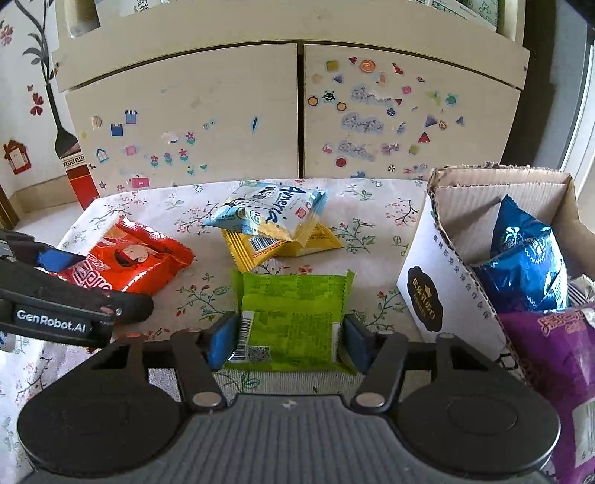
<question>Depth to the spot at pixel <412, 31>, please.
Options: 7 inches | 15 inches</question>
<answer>7 inches</answer>
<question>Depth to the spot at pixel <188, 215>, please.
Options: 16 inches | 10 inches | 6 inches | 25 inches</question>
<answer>10 inches</answer>
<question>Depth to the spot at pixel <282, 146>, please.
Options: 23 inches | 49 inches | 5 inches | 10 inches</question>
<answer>10 inches</answer>
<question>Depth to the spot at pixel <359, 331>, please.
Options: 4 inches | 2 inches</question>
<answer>4 inches</answer>
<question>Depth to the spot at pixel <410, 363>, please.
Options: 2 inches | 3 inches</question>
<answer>3 inches</answer>
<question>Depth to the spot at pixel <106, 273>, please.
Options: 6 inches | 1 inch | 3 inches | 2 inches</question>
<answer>6 inches</answer>
